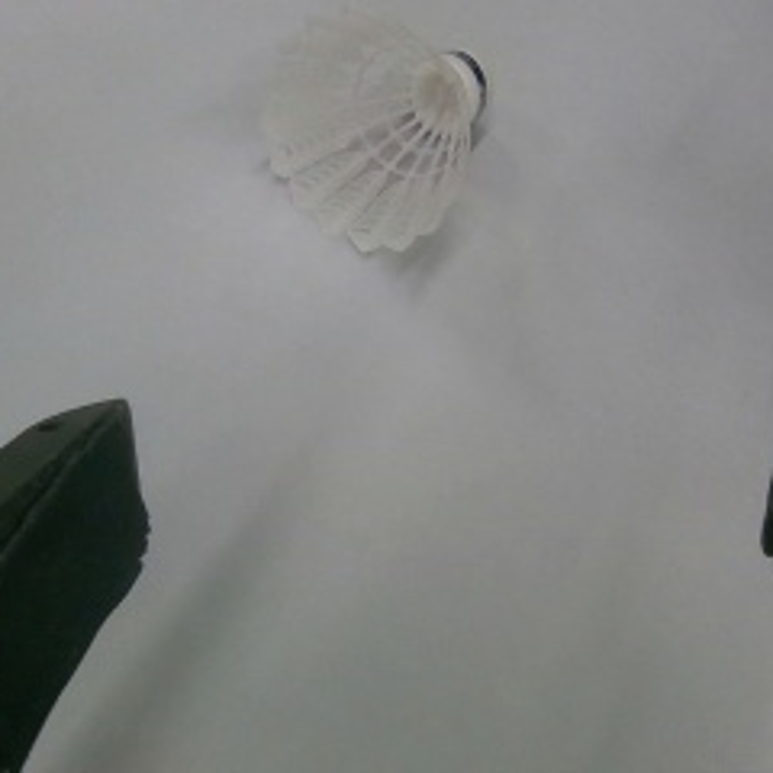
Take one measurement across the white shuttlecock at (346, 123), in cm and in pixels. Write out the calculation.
Physical size ≈ 6.8 cm
Edge pixels: (273, 92), (462, 173)
Apparent size = sqrt((462 - 273)^2 + (173 - 92)^2) = 206 px
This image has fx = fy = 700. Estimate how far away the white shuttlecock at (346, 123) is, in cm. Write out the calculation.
Depth = focal length * physical size / apparent size = 700 * 6.8 / 206 = 23.1 cm
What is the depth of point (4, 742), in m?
0.065
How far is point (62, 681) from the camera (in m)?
0.075
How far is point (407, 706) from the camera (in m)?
0.160
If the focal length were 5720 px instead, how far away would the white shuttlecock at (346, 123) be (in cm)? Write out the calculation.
Depth = focal length * physical size / apparent size = 5720 * 6.8 / 206 = 188.8 cm
